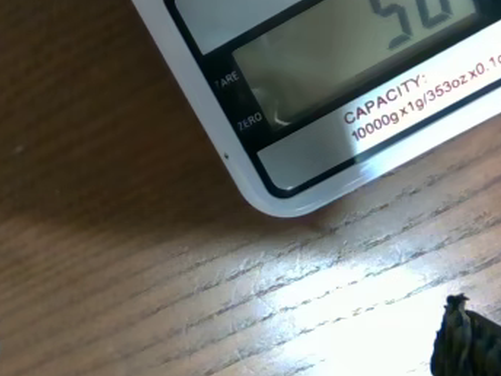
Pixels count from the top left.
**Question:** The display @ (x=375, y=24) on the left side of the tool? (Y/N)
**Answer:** N

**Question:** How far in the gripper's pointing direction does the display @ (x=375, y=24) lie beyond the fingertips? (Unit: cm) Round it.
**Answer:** 4 cm

